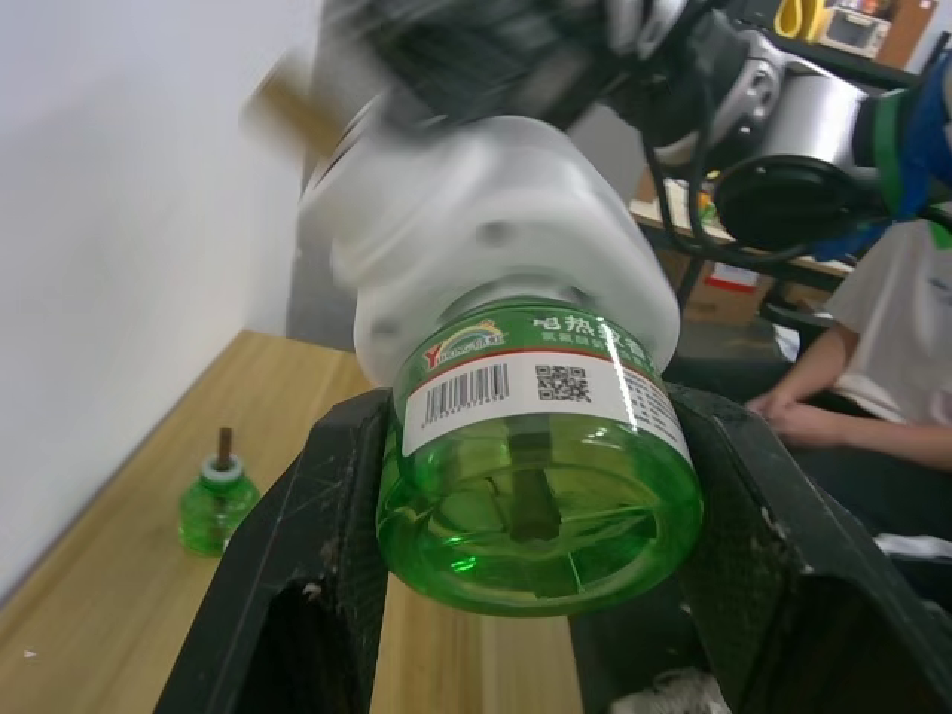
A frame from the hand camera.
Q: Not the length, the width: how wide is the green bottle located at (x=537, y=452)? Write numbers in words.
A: Four centimetres
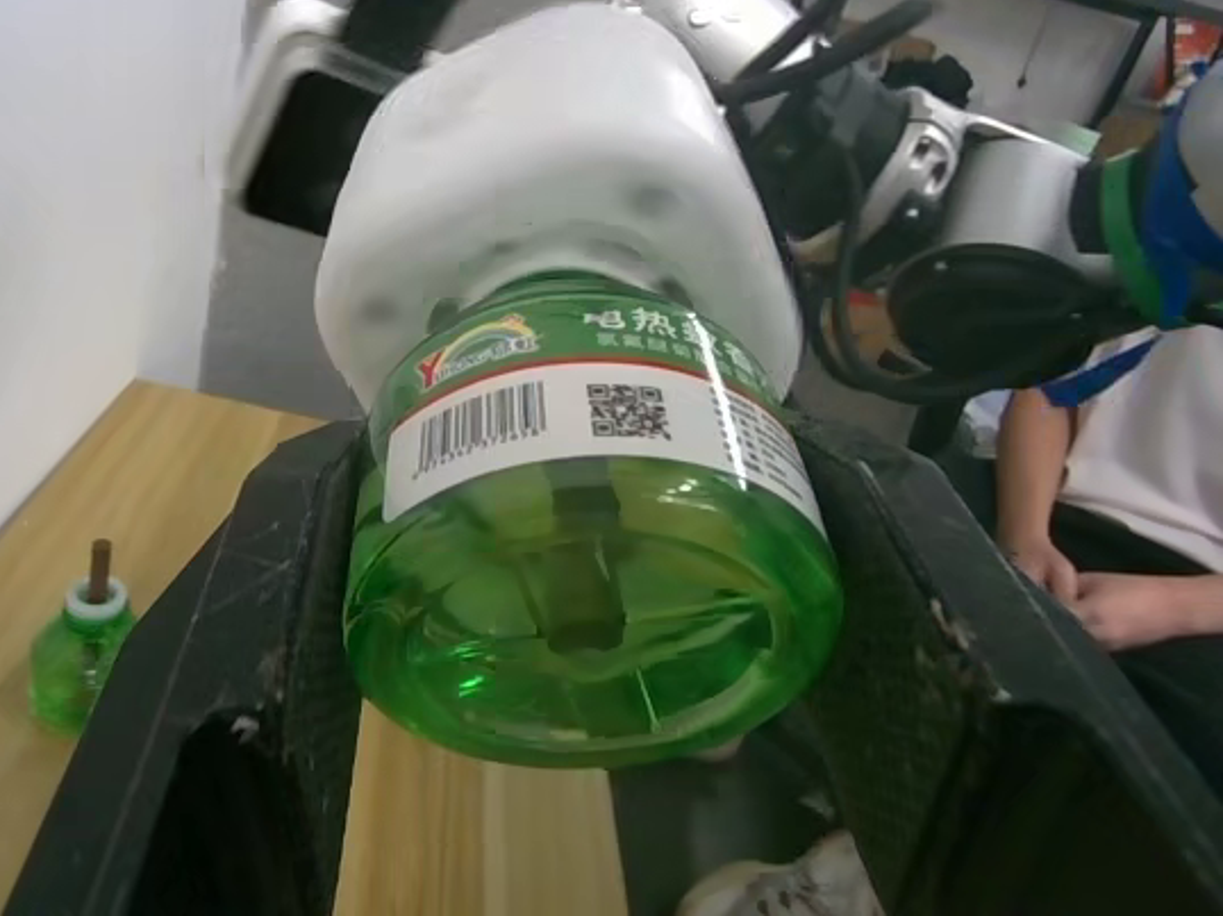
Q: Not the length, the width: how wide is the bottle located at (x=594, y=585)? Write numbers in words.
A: Four centimetres
